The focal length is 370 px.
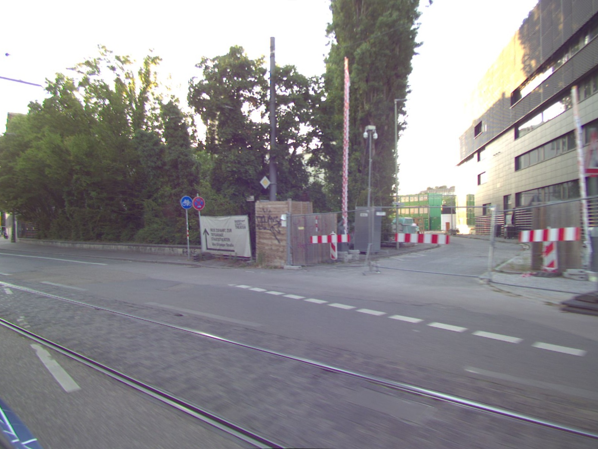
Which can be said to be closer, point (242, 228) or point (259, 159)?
point (242, 228)

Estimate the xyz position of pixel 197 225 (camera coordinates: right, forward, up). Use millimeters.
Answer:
(-5862, 21467, -57)

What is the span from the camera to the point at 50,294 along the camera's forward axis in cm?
871

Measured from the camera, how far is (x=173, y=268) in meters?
15.6

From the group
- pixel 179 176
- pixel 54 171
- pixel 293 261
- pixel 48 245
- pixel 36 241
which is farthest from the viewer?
pixel 36 241

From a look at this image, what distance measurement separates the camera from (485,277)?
9.47 m

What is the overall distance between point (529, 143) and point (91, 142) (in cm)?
3502

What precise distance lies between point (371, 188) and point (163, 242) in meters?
12.8

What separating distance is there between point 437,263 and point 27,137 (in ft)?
107

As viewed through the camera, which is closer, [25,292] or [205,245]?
[25,292]

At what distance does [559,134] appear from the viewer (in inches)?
1127

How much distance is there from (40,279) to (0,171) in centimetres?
3010

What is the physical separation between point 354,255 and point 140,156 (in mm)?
18178

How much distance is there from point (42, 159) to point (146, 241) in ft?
27.3

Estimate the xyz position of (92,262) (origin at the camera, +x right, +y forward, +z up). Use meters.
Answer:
(-10.89, 19.54, -1.92)

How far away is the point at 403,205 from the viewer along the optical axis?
864 inches

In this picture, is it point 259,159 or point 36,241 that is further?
point 36,241

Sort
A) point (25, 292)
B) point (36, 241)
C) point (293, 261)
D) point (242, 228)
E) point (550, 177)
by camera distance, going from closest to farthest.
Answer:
point (25, 292), point (293, 261), point (242, 228), point (550, 177), point (36, 241)

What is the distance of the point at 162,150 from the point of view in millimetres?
21882

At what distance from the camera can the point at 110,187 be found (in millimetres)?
24058

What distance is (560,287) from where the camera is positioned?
8.43m

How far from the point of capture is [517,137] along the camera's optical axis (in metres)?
36.8

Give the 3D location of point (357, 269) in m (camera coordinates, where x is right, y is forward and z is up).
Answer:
(2.10, 13.46, -1.59)
